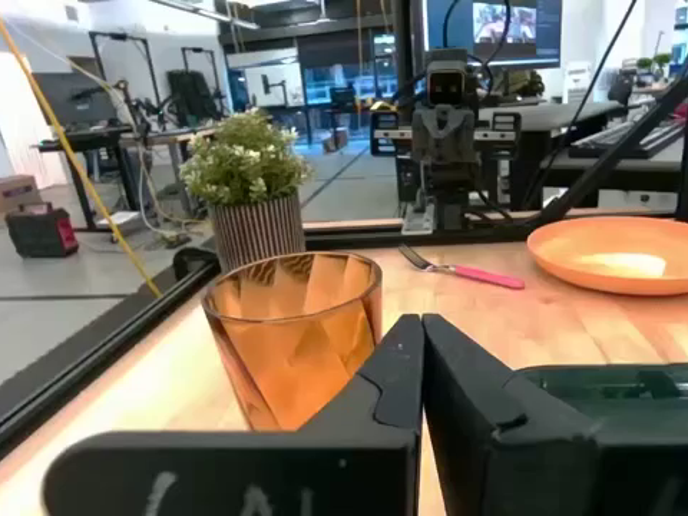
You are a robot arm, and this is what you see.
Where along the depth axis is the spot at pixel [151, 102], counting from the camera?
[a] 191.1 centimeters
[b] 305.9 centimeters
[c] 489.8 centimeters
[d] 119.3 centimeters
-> c
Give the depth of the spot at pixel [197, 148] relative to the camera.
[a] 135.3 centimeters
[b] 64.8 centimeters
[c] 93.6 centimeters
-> b
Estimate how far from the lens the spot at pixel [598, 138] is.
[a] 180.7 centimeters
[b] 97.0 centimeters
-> b
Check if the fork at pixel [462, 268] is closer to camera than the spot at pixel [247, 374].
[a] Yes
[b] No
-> b
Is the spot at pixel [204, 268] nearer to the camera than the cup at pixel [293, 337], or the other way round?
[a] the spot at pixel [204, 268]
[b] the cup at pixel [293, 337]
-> b
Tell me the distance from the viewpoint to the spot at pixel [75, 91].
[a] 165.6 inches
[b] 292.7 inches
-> a
